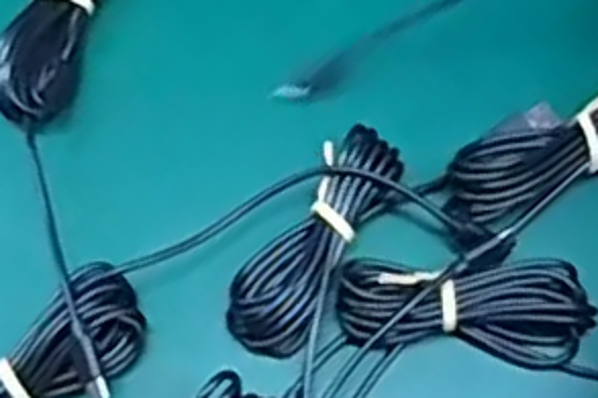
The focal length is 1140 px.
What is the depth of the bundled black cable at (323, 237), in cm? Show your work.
Opposite edges: (377, 132), (247, 349)
Real span ≈ 9.1 cm
Span in pixels = √((377 − 247)² + (349 − 132)²) = 253 px
Depth = focal length × real span / span in pixels = 1140 × 9.1 / 253 = 41.0 cm
